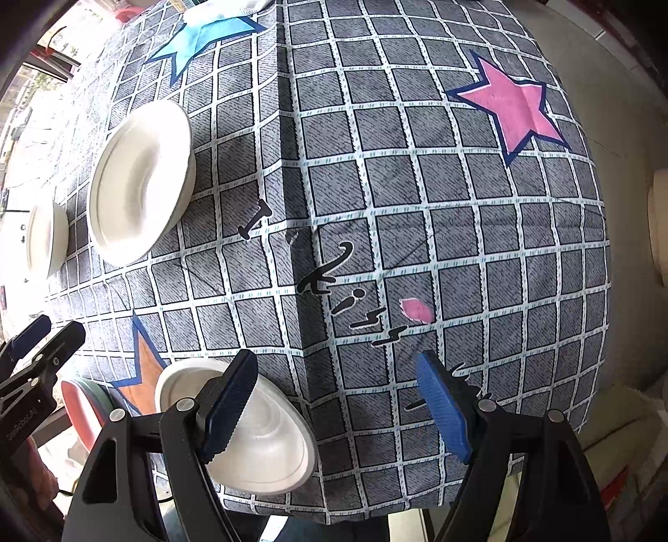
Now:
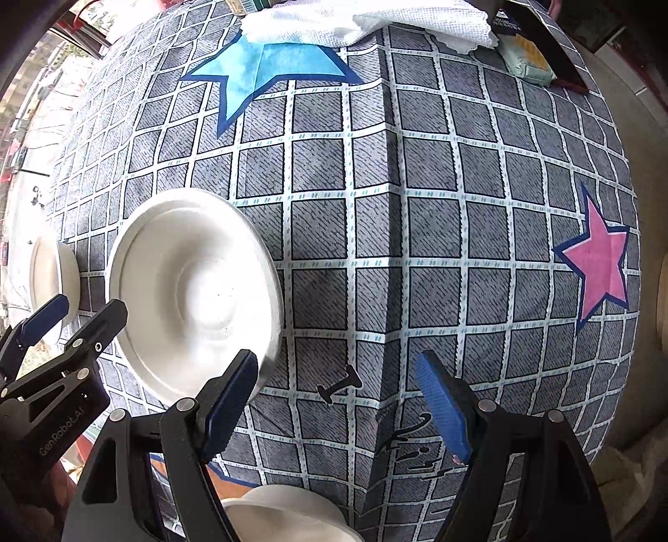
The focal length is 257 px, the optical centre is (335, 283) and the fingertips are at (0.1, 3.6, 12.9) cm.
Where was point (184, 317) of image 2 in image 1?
[142, 207]
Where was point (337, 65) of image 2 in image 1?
[249, 24]
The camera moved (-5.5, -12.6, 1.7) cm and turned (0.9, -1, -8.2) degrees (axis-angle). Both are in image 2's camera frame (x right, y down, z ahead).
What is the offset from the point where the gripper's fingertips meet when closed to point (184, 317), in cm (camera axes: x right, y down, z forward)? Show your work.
In image 1: (142, 207)
Lens distortion: too large to triangulate
Estimated depth ≈ 16.6 cm
Right of the camera ≈ -11.3 cm
Down from the camera ≈ 2.5 cm
From the fingertips = (right, down, depth) - fingertips = (-11.3, 2.5, 16.6) - (0.1, 3.6, 12.9) = (-11.4, -1.1, 3.7) cm
Between the fingers? no
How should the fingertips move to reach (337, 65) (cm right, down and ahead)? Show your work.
In image 1: (249, 24)
Lens distortion: too large to triangulate
Estimated depth ≈ 15.2 cm
Right of the camera ≈ 0.1 cm
Down from the camera ≈ -17.7 cm
From the fingertips = (right, down, depth) - fingertips = (0.1, -17.7, 15.2) - (0.1, 3.6, 12.9) = (0.0, -21.3, 2.3) cm
Between the fingers? no
